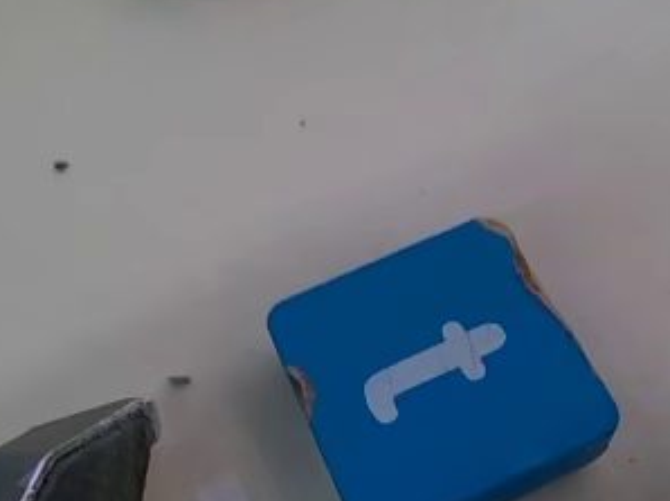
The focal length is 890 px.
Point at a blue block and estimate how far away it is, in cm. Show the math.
Location: (450, 394)
Endpoints: (315, 438), (562, 324)
Apparent size = √((562 - 315)² + (438 - 324)²) = 272 px
Actual size ≈ 3.1 cm
Distance from the camera = focal length · actual size / apparent size = 890 · 3.1 / 272 = 10.1 cm
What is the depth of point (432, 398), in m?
0.098
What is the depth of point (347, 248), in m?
0.121
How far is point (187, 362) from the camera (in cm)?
11.5
